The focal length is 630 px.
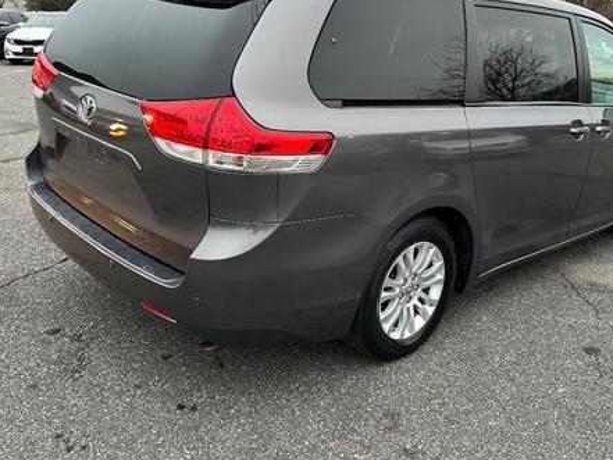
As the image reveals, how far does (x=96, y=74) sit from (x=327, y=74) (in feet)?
3.35

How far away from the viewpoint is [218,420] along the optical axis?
8.49 ft

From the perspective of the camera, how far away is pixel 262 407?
2675 millimetres

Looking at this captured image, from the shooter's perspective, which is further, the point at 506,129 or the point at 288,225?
the point at 506,129

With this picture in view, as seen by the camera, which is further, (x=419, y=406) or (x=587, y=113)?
(x=587, y=113)

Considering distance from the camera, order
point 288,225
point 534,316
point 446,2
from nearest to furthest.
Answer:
point 288,225 < point 446,2 < point 534,316

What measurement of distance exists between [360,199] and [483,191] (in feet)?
2.88

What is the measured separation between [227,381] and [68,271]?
151 centimetres

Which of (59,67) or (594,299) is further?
(594,299)

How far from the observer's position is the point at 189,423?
2566 millimetres

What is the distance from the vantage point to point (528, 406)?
107 inches

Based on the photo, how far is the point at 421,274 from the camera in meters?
2.98

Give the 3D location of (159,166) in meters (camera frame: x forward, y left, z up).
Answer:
(2.38, 0.54, 0.24)

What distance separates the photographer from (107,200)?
2763 mm

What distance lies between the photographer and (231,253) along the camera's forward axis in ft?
7.50

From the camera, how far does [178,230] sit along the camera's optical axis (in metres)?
2.43

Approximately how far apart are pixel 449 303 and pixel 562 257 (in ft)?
4.39

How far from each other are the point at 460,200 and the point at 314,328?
942mm

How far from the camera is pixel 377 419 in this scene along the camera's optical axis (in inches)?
103

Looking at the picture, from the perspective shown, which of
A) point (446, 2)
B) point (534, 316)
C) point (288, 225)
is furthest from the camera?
point (534, 316)

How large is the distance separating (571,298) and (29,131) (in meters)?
6.86

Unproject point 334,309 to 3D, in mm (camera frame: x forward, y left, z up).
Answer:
(2570, -115, -319)

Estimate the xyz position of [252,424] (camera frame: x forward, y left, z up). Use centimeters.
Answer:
(257, 21, -77)
